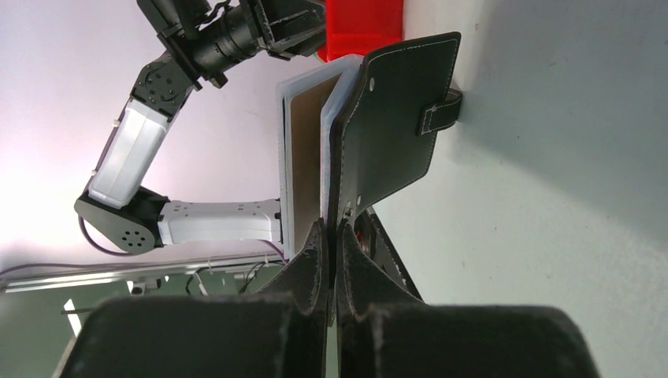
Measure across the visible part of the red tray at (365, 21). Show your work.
Physical size ≈ 7.8 cm
Edge pixels: (326, 30), (402, 30)
Apparent size = 402 − 326 = 76 px
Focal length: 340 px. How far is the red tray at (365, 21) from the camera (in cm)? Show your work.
Distance from the camera = focal length × physical size ÷ apparent size = 340 × 7.8 ÷ 76 = 34.9 cm
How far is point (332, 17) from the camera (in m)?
0.329
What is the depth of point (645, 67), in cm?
11.2
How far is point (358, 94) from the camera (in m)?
0.130
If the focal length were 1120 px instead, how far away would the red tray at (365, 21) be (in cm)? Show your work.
Distance from the camera = focal length × physical size ÷ apparent size = 1120 × 7.8 ÷ 76 = 114.9 cm
